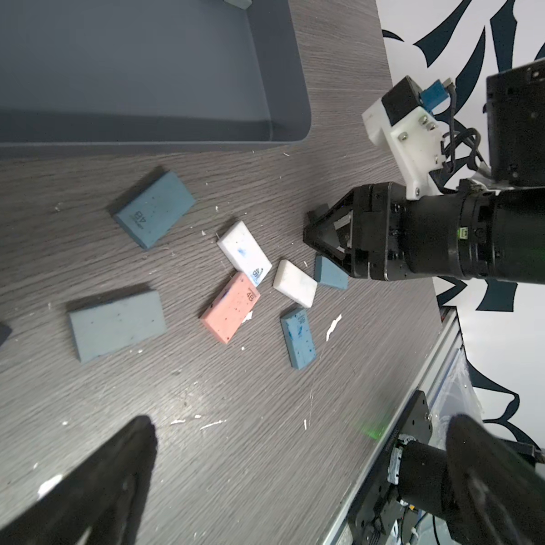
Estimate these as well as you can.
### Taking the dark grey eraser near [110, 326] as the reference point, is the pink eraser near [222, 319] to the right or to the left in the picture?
Right

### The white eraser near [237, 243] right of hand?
Nope

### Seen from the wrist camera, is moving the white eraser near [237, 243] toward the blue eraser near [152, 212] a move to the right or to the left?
Left

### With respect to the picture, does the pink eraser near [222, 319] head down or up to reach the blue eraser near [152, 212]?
Up

